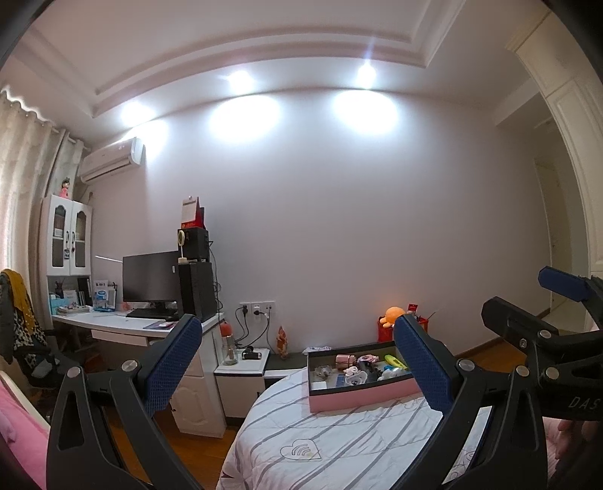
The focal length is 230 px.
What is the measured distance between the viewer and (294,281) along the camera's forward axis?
1603 millimetres

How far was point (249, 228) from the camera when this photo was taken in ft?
5.36

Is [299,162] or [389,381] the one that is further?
[299,162]

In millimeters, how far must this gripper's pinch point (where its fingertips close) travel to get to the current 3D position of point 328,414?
420

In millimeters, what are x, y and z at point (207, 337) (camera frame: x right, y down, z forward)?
(-513, 517, 1207)

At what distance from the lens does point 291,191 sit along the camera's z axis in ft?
5.44

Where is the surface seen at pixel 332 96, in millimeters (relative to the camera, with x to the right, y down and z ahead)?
(325, -1354, 1745)

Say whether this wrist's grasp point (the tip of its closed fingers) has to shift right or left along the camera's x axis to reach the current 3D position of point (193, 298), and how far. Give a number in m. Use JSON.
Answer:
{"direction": "left", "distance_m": 0.607}

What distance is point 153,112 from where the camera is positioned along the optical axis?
5.429 ft

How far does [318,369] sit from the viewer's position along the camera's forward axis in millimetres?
600

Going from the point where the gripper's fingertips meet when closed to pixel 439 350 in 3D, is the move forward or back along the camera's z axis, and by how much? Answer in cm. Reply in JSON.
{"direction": "back", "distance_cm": 5.5}

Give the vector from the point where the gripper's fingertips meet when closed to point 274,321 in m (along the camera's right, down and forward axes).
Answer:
(-0.150, 0.484, 1.448)

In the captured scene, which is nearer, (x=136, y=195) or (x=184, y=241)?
(x=184, y=241)

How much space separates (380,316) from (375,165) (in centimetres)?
115.4

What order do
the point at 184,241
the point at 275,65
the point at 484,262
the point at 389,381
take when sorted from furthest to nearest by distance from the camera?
the point at 484,262 > the point at 275,65 > the point at 184,241 > the point at 389,381

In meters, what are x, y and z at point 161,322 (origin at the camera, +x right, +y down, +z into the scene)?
(-0.835, 0.463, 1.214)

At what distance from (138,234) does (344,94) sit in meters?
2.18

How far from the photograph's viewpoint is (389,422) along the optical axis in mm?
328

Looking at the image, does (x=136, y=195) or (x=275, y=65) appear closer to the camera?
(x=275, y=65)

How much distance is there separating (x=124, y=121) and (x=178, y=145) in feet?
2.67

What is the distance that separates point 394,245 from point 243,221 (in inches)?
44.16

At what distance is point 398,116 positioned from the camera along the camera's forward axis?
1728 mm

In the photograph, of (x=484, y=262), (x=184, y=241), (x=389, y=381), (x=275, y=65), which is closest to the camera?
(x=389, y=381)

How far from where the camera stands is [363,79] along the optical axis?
64.25 inches

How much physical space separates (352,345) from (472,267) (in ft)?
4.15

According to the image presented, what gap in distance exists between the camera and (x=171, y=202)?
1.66m

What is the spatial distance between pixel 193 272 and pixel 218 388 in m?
0.73
